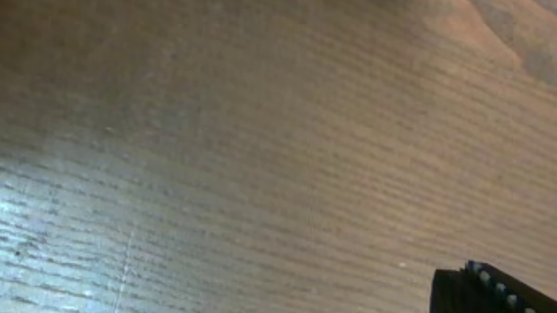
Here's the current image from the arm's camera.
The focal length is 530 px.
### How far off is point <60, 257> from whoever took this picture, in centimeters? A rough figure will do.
Around 16 centimeters.

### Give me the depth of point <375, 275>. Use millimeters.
It's roughly 206 millimeters from the lens.

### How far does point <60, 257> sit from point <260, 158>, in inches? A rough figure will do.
It's about 3 inches.

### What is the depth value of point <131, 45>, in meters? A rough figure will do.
Roughly 0.15 meters.

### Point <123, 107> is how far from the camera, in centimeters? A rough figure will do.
15 centimeters or so.

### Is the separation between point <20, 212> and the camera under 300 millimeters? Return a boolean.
True

